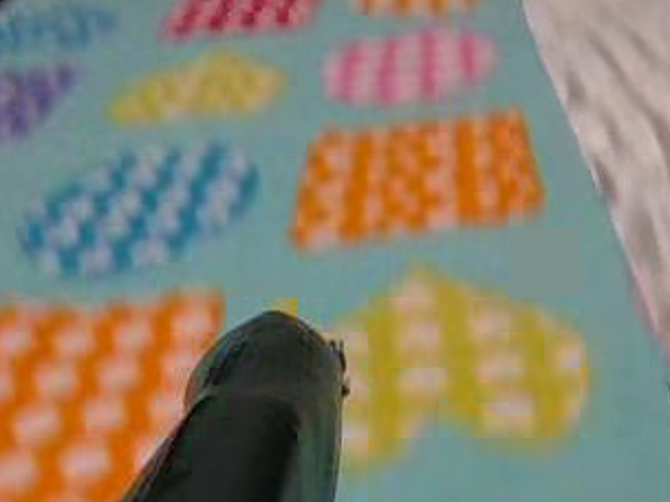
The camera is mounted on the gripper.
How far from the camera would you say the point at (364, 115) is?
1. 51.2 inches
2. 23.8 inches
Answer: 2.
From the camera, how far is the point at (320, 368)?
1. 3.6 inches
2. 1.7 inches
Answer: 1.
Of the two, the point at (468, 159) and the point at (106, 483), which is closest to the camera?
1. the point at (468, 159)
2. the point at (106, 483)
Answer: 2.
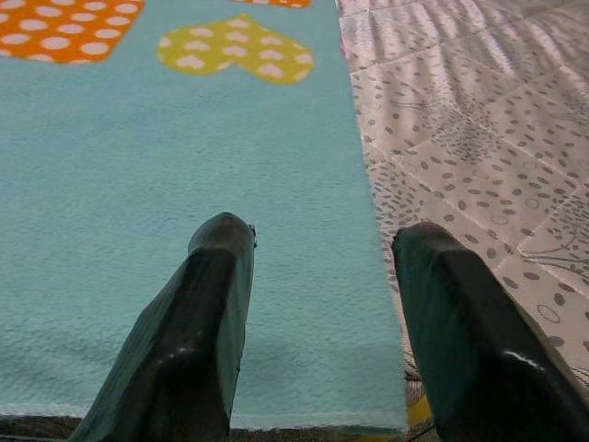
How far from the camera would you say the point at (322, 56) is?
1. 13.3 inches
2. 22.9 inches
Answer: 1.
From the camera, how far is the point at (371, 265)?
1. 16.2 inches
2. 7.7 inches
Answer: 2.
Of the two, the point at (22, 58) and the point at (388, 61), which is closest to the camera?
1. the point at (388, 61)
2. the point at (22, 58)
Answer: 2.
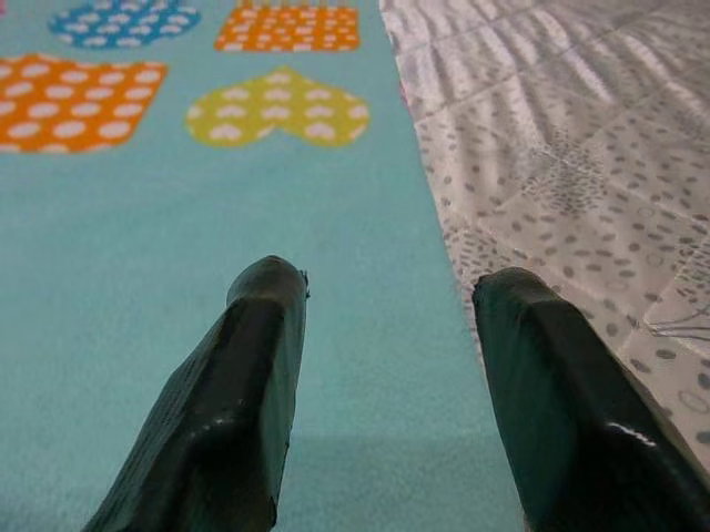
How far from the camera would you say the point at (387, 166) is?
1. 11.3 inches
2. 5.7 inches
Answer: 1.
From the camera, how far is the point at (690, 426)?
1. 13.2 inches
2. 7.1 inches
Answer: 2.
Of the two, the point at (464, 450) and the point at (631, 218), which is closest to the camera?
1. the point at (464, 450)
2. the point at (631, 218)
Answer: 1.
